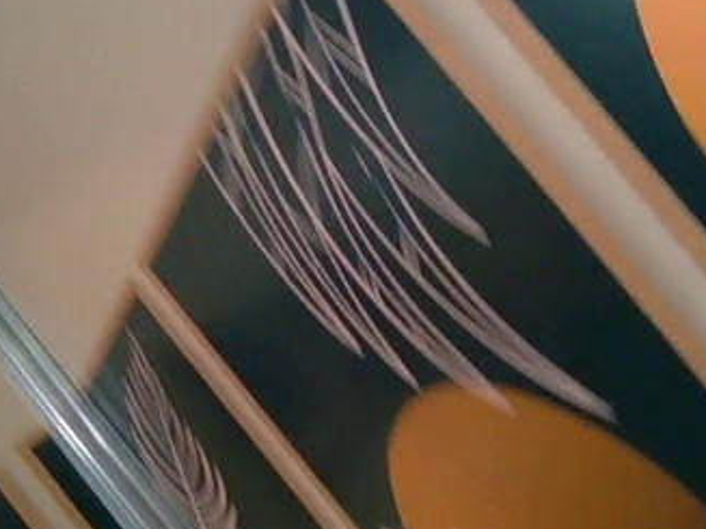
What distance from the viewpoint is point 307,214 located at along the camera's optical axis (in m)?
0.459

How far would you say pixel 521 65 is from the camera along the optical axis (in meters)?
0.333

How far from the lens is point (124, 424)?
0.778 meters

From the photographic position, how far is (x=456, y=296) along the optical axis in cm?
41.2

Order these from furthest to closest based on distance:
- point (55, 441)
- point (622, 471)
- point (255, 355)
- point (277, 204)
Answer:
1. point (55, 441)
2. point (255, 355)
3. point (277, 204)
4. point (622, 471)

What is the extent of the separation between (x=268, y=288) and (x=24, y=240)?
0.317 meters

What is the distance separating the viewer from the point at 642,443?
1.227ft

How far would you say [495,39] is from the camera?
0.336 metres

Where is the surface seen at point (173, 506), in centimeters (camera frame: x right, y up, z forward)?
(-17.1, -23.0, 78.9)

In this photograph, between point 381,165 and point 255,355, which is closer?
point 381,165

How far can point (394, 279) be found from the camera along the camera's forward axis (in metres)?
0.437

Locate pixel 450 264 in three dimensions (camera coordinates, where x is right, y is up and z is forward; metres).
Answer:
(0.045, -0.001, 0.405)

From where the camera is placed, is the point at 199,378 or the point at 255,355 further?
the point at 199,378

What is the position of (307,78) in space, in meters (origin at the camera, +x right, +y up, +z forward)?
(-0.022, 0.086, 0.414)

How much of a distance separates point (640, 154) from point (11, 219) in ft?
1.879

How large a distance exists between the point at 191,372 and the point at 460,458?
9.90 inches

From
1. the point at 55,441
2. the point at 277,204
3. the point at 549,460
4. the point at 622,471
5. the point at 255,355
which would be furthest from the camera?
the point at 55,441

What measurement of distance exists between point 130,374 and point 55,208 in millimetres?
151

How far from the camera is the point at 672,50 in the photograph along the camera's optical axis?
0.291 metres

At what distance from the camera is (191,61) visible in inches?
18.41

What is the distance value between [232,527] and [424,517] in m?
0.264

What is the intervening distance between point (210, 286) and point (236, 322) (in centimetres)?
2.9

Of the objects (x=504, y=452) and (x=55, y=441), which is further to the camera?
(x=55, y=441)
